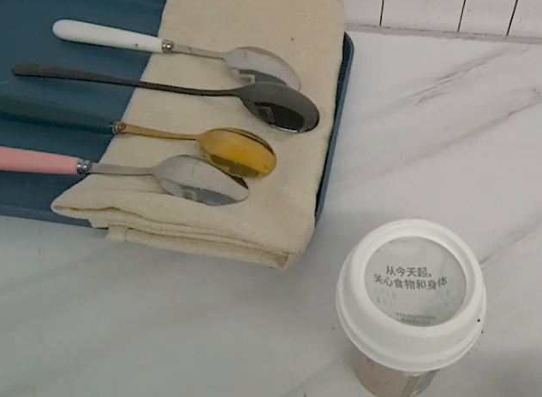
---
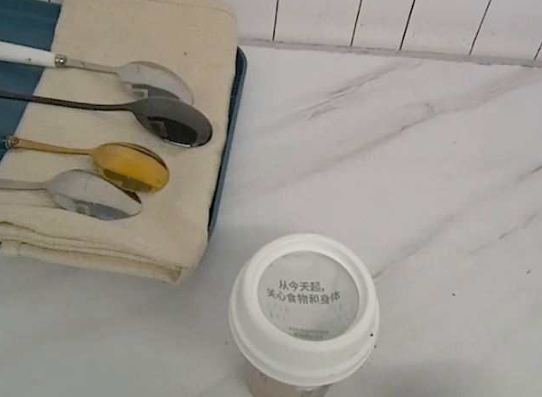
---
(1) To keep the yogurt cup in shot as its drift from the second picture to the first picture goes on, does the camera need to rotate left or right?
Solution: Right.
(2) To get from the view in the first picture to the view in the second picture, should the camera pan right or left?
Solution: Right.
